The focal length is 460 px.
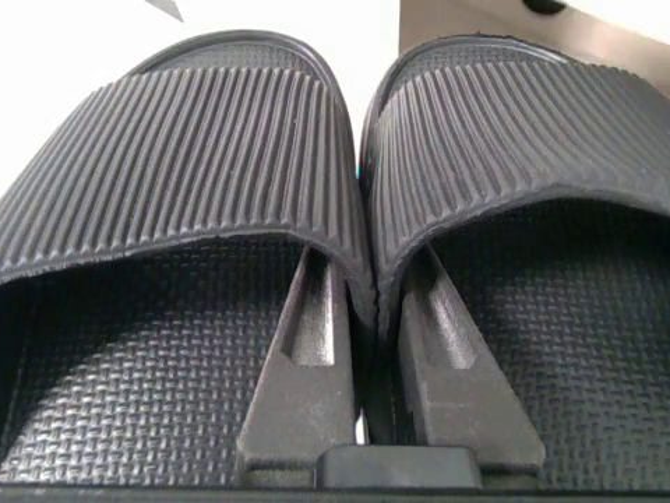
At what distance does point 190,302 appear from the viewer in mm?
112

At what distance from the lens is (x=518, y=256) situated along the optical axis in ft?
0.40

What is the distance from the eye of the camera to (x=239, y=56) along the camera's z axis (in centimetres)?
14.8

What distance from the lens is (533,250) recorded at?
0.12 metres

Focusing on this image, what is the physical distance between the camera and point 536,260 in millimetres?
123

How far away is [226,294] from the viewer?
113mm

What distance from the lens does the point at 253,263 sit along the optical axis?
0.382 ft
